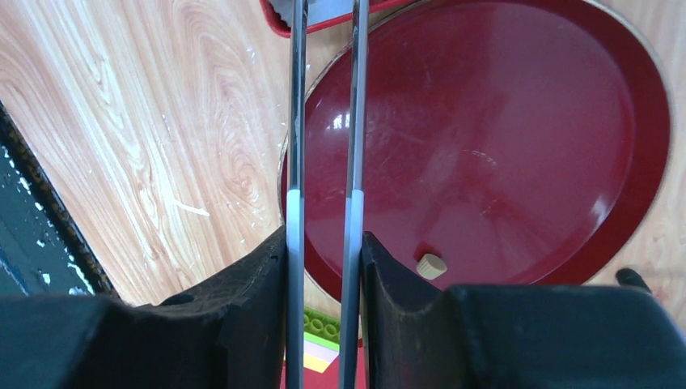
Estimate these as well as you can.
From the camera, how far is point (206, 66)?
25.3 cm
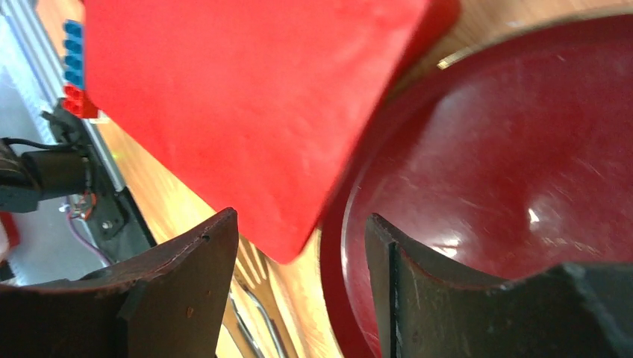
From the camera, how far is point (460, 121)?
19.7 cm
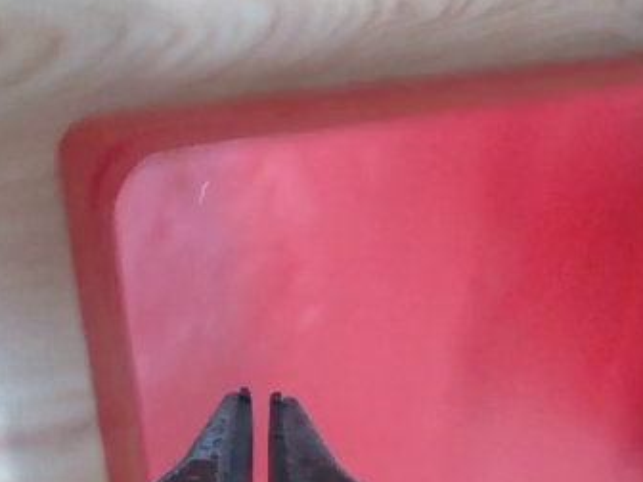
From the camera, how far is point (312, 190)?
20.8 cm
